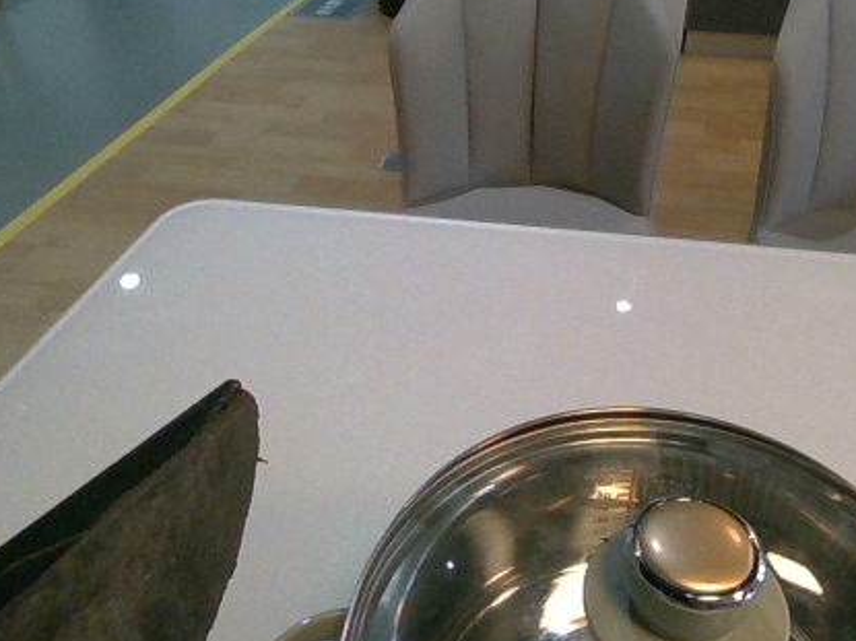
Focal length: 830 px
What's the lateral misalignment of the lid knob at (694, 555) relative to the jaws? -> 4.9 centimeters to the right
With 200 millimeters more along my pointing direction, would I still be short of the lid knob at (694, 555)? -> no
